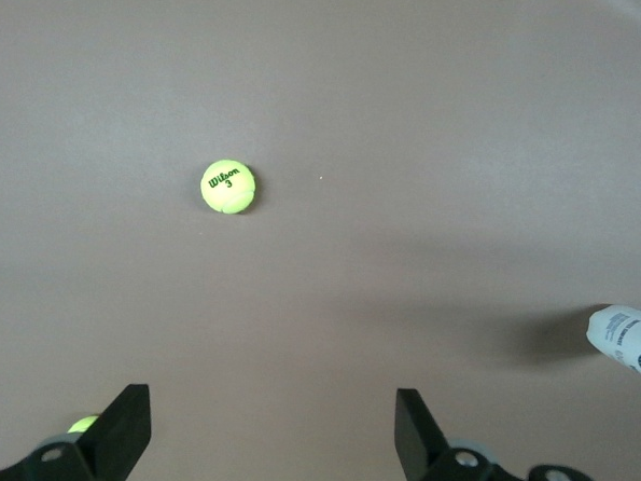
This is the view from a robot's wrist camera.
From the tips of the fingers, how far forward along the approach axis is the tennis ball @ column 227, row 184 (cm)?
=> Approx. 36.0 cm.
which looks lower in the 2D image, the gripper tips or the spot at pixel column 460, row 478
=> In the 2D image, the spot at pixel column 460, row 478 appears lower than the gripper tips.
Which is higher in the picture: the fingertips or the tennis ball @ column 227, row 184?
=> In the picture, the tennis ball @ column 227, row 184 appears higher than the fingertips.
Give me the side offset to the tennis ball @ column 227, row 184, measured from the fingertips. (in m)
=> Roughly 0.078 m to the left for the tennis ball @ column 227, row 184.
